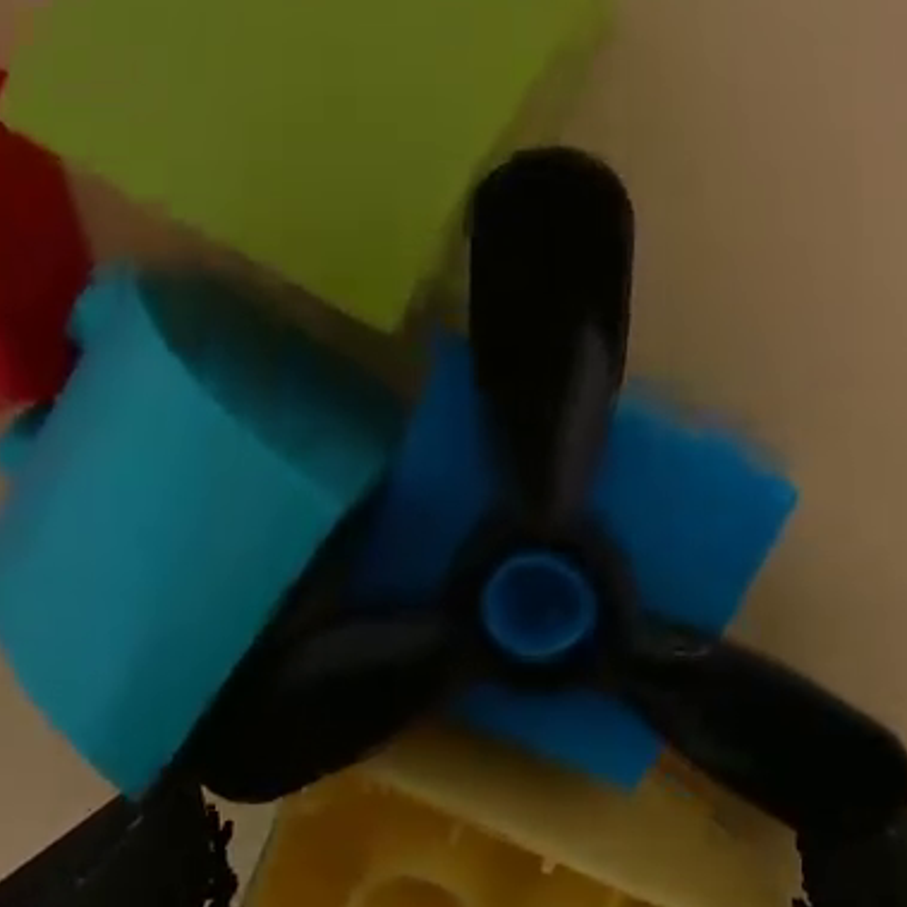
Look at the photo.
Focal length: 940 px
From the camera's view, the blue block located at 702,513 is on which side of the yellow block located at 489,874: right or left?
=> right
In a horizontally flipped copy of this image, which side of the blue block located at 702,513 would the yellow block located at 489,874 be on, right or left?
=> right
